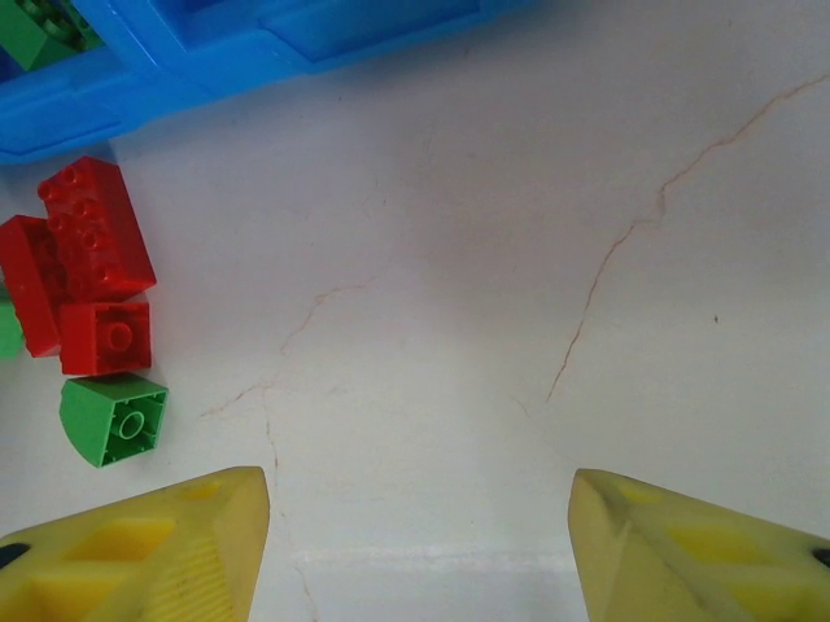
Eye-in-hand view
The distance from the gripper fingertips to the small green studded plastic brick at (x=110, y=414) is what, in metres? 0.176 m
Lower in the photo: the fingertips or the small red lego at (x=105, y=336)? The fingertips
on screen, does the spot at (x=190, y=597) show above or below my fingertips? Below
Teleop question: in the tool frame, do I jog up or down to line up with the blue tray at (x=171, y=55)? Up
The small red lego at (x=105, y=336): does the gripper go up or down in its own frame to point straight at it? Down
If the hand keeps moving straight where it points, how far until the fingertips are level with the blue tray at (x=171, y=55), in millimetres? 122 mm
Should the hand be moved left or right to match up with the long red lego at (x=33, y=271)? Left
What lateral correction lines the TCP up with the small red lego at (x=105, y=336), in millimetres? Left 138 mm
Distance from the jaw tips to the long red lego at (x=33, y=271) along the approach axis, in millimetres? 139 mm
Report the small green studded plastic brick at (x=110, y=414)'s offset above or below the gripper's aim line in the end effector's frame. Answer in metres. Down 0.063 m
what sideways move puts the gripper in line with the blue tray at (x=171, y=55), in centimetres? Left 8.4 cm
